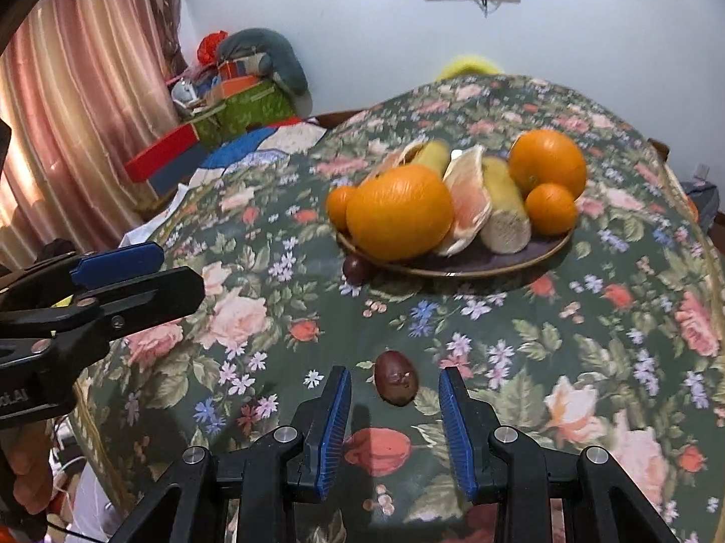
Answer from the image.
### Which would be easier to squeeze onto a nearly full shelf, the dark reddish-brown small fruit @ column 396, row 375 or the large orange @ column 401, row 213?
the dark reddish-brown small fruit

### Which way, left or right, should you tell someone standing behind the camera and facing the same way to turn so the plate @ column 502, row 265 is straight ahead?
right

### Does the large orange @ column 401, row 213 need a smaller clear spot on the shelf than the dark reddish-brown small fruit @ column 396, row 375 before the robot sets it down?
no

